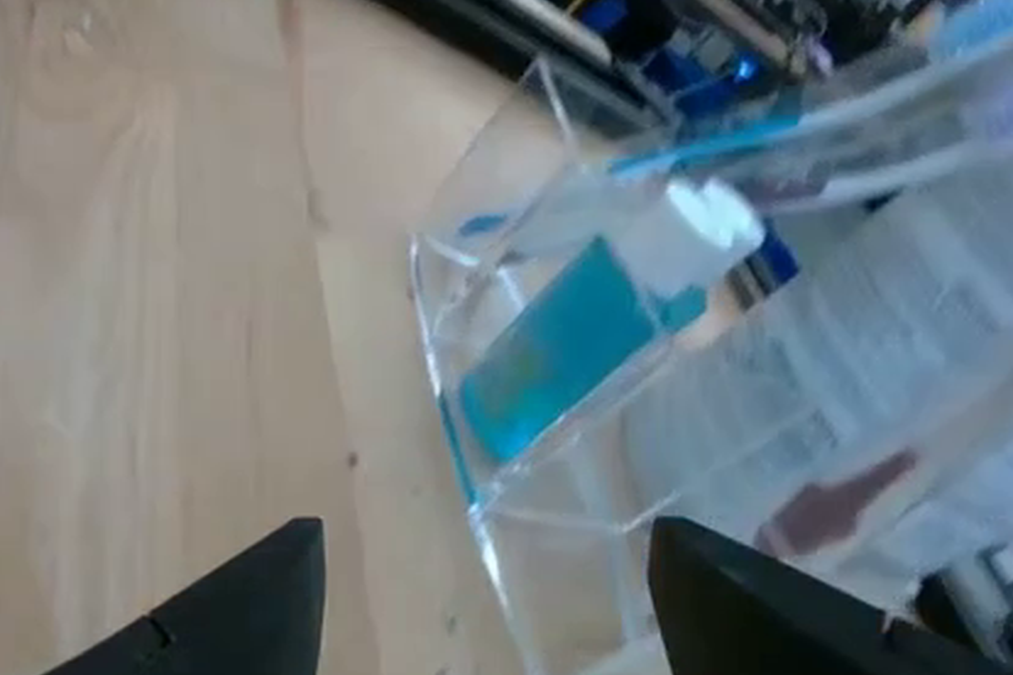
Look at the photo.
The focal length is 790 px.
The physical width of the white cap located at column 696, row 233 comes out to 25 mm.
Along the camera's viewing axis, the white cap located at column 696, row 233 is 206 mm out.
